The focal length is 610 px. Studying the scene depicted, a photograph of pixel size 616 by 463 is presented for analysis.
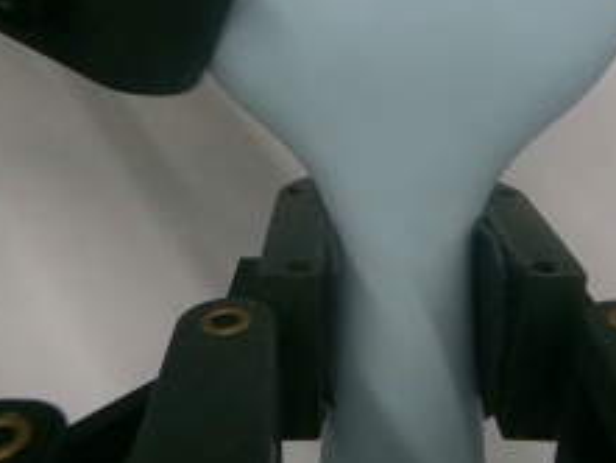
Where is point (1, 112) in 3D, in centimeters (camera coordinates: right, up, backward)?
(-10.0, 3.9, -20.3)

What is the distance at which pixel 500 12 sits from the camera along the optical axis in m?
0.084

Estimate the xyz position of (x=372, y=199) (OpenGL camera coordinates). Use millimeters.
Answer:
(10, 5, -93)

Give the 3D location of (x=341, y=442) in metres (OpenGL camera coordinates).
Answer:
(0.005, -0.032, -0.094)

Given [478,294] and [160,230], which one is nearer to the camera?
[478,294]

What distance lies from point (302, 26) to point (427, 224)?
3.5 centimetres

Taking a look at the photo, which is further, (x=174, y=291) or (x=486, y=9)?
(x=174, y=291)

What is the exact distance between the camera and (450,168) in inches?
3.60

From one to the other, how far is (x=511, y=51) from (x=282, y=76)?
34mm

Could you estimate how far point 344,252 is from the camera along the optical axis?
9.4 cm

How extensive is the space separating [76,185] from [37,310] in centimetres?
4.0

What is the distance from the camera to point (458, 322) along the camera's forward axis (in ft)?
0.302

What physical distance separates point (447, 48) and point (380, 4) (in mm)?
12

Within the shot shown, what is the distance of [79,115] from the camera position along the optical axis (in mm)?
202

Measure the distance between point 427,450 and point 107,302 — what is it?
0.114m

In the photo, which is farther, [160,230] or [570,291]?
[160,230]

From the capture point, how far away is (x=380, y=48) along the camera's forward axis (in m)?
0.086

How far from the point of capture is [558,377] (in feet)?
0.257

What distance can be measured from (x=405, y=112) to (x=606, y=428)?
0.050m

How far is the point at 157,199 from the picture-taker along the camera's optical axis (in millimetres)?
188

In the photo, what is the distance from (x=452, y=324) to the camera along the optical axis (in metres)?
0.092
